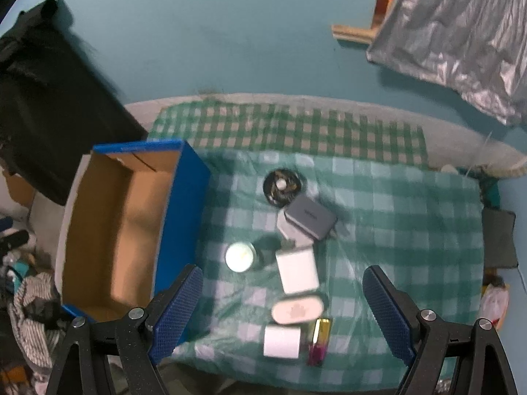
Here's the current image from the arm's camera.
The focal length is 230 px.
Prompt: Would you say the grey power bank seen at x=305, y=213 is wider than 0.019 meters? Return a boolean.
Response: true

Prompt: In this image, which is closer: the grey power bank seen at x=305, y=213 or the cardboard box seen at x=128, y=234?
Response: the grey power bank

